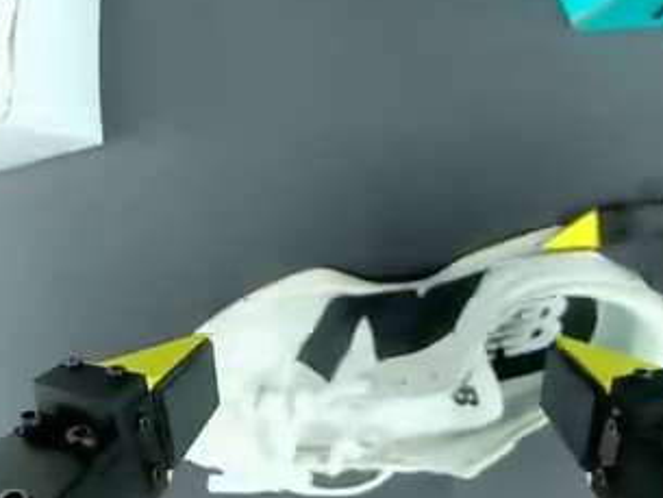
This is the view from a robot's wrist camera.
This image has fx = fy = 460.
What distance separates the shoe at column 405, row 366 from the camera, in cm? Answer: 19.5 centimetres
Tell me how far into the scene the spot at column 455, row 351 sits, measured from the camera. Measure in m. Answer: 0.188 metres
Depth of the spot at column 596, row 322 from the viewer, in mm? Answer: 232 millimetres
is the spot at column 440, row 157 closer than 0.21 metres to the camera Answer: no
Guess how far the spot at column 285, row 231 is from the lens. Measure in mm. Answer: 280 millimetres
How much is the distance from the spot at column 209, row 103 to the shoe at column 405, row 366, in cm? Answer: 19.4 centimetres
